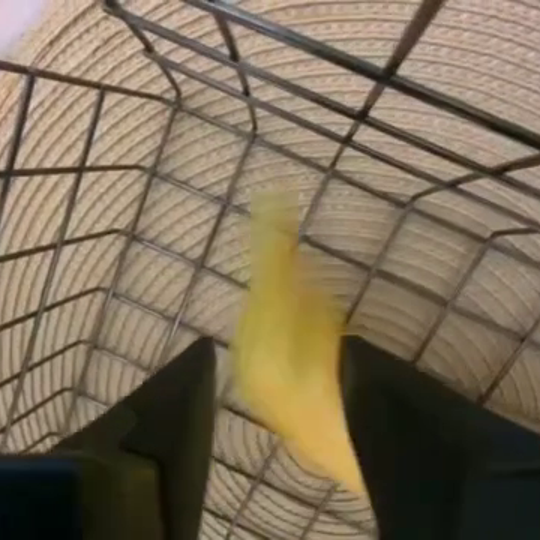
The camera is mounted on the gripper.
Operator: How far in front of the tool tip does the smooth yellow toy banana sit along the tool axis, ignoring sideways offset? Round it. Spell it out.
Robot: five centimetres
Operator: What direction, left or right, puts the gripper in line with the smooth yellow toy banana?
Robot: right
